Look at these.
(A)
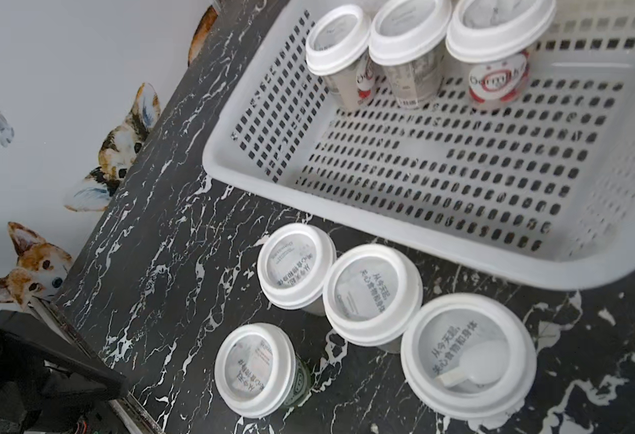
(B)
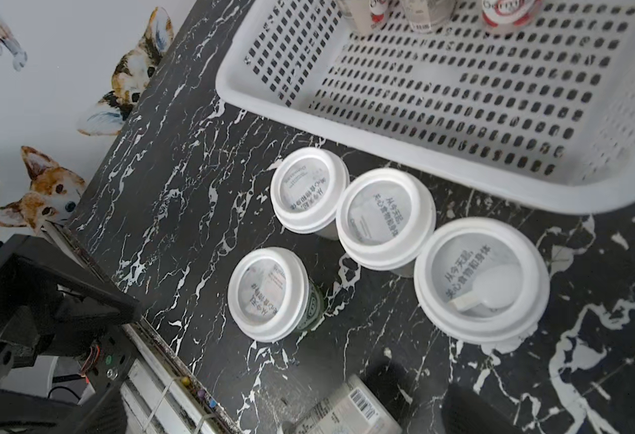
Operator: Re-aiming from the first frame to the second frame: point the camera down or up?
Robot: Down.
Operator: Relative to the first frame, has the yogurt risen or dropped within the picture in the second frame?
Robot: Risen.
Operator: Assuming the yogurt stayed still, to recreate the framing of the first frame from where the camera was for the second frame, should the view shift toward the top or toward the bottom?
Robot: Toward the top.
